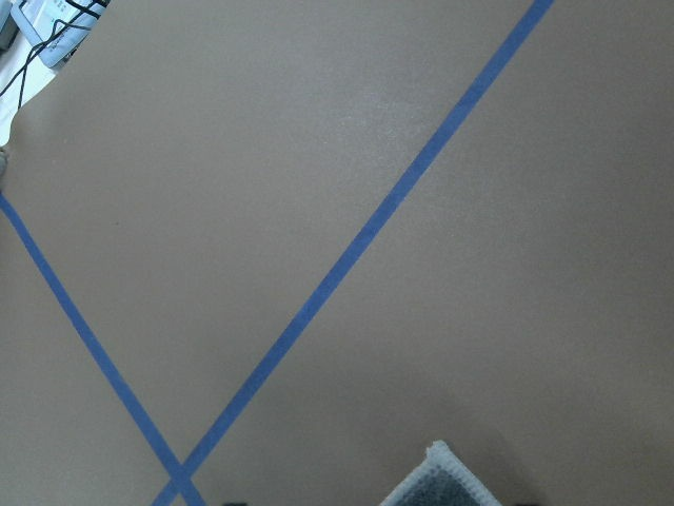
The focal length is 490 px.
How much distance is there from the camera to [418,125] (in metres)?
0.29

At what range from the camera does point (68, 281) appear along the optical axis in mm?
390

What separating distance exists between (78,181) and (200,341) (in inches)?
8.38

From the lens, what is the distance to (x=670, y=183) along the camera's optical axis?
0.22 metres

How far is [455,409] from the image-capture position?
9.19 inches

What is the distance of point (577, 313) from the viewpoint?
222mm

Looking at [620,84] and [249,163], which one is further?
[249,163]

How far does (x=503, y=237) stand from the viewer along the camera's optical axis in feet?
0.81

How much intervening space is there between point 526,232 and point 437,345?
0.07 m

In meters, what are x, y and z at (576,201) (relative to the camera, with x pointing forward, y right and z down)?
(0.237, 0.117, -0.024)

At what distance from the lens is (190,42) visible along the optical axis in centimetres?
41.2

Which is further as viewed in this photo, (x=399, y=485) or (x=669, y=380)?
(x=399, y=485)

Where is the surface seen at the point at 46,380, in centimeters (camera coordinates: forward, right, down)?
(36.8, -22.0, 9.8)

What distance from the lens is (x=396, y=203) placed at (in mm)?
279

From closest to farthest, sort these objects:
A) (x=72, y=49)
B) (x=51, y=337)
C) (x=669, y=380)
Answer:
1. (x=669, y=380)
2. (x=51, y=337)
3. (x=72, y=49)

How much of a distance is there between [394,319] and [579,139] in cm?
13.1

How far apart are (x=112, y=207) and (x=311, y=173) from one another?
0.605ft

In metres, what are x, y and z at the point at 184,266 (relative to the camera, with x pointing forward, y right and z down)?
(0.339, -0.106, 0.010)

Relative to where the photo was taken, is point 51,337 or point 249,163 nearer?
point 249,163

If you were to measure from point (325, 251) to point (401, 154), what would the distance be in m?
0.07

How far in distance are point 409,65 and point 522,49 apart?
2.64 inches

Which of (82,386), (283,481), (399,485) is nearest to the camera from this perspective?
(399,485)

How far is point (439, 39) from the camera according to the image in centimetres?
30.0
